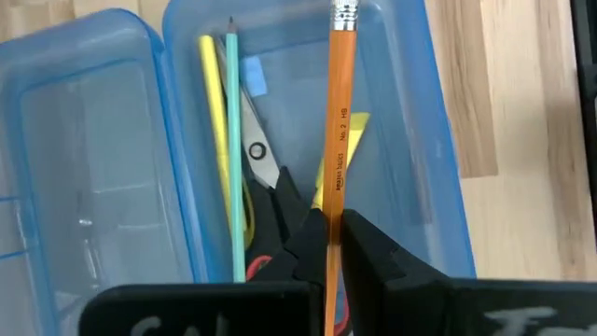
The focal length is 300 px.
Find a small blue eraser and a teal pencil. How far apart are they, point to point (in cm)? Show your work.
Small blue eraser: pixel (252, 69), depth ≈ 19.6 cm
Teal pencil: pixel (233, 80), depth ≈ 18.6 cm
Difference in the image plane ≈ 1.4 cm
Depth difference = 19.6 - 18.6 = 1.0 cm
Distance = √(difference in the image plane² + depth difference²) = √(1.4² + 1.0²) = 1.7 cm
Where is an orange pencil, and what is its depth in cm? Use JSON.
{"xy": [334, 196], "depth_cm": 9.6}
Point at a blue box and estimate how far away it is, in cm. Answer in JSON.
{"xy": [113, 214], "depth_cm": 20.2}
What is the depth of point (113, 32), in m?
0.202
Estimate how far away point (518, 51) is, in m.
0.188
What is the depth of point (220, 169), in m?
0.188
